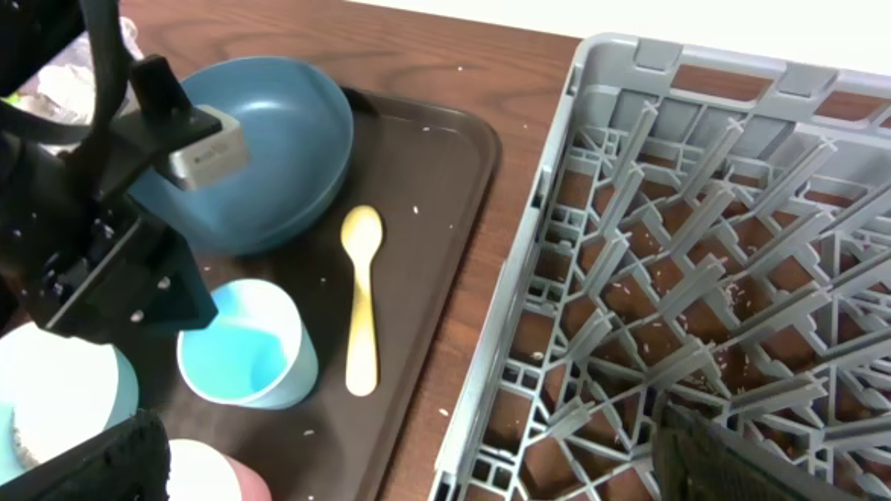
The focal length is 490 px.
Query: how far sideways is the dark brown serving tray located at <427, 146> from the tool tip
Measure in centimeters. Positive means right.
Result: +2.1
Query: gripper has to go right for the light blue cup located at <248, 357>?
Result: No.
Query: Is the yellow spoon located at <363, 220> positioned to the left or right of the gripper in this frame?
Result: left
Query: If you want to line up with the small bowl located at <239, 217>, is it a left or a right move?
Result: left
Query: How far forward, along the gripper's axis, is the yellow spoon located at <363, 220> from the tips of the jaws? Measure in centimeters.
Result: 32.1
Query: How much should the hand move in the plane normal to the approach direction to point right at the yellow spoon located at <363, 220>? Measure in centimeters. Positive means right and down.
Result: [-3.3, +6.2]
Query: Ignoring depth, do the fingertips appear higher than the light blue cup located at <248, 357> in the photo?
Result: No.
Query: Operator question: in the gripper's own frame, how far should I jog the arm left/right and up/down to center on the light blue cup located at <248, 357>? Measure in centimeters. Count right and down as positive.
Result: [-10.5, +12.1]
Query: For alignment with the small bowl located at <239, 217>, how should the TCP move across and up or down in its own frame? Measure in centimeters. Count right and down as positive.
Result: [-14.4, +6.6]
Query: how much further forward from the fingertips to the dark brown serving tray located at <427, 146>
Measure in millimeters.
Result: 382
